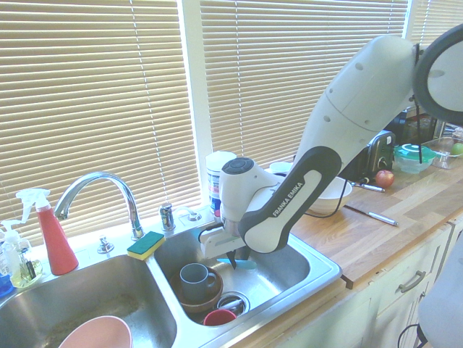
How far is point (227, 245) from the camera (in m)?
0.729
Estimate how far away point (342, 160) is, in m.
0.458
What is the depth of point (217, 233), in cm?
69.5
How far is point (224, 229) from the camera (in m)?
0.696
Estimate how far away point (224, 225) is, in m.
0.688
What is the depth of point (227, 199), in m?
0.630
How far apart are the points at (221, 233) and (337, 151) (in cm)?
35.9
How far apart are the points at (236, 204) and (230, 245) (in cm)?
15.5
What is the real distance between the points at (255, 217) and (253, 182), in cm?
9.7
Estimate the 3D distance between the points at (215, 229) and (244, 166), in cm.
18.7
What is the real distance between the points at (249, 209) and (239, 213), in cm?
7.5
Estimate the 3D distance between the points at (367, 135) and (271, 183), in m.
0.220
